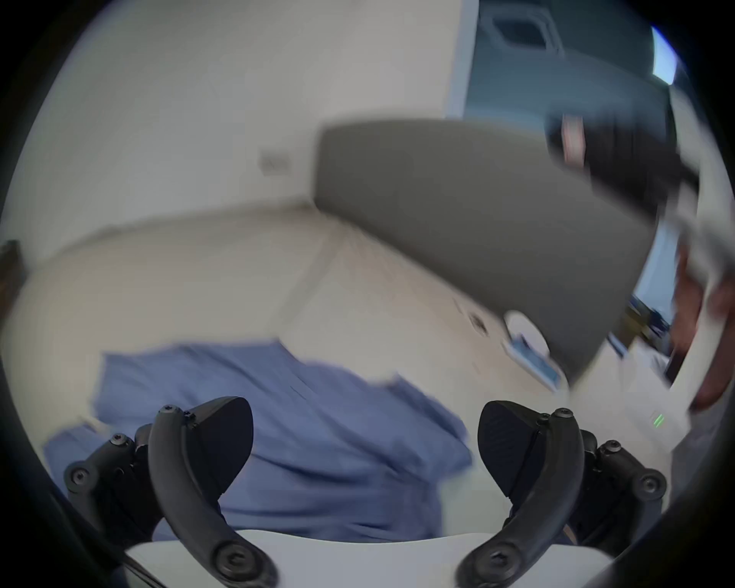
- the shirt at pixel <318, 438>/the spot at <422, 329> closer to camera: the shirt at pixel <318, 438>
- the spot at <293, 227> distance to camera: 0.87 m
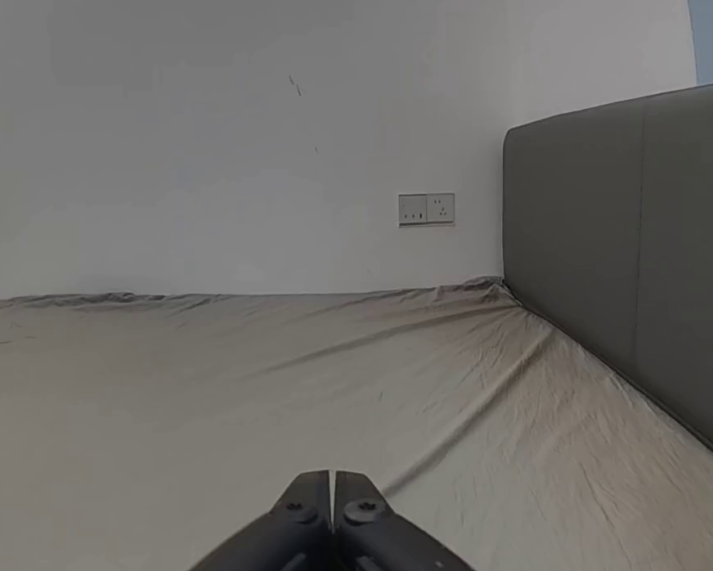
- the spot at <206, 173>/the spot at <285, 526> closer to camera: the spot at <285, 526>
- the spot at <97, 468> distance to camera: 0.56 m
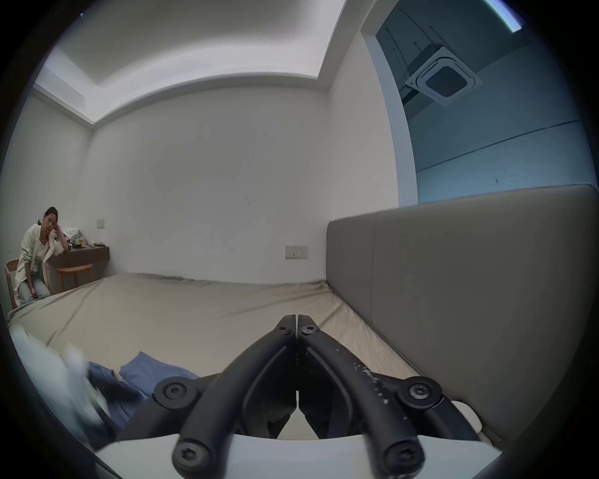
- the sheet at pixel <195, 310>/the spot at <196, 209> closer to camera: the sheet at pixel <195, 310>
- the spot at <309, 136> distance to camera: 1.40 m
